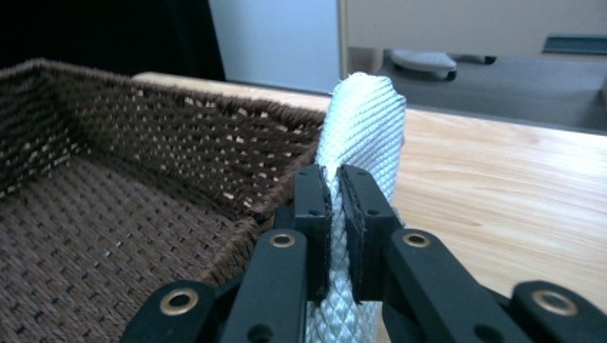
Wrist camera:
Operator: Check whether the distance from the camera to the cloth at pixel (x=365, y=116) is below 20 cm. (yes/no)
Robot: yes
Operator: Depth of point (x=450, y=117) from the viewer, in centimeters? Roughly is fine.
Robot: roughly 39 cm
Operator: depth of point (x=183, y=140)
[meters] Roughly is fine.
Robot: roughly 0.30 m
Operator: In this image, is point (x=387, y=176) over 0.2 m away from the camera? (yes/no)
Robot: no
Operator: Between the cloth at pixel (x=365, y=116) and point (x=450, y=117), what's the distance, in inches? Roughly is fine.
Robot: roughly 12 in
